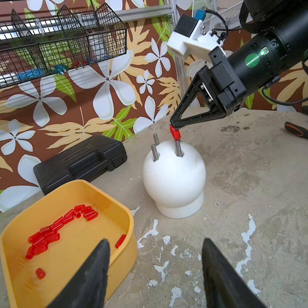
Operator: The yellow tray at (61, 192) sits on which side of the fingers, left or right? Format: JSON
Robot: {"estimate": "left"}
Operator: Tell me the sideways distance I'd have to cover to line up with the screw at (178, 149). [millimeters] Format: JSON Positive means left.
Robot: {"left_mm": -35}
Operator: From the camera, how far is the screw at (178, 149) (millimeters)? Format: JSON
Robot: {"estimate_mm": 285}
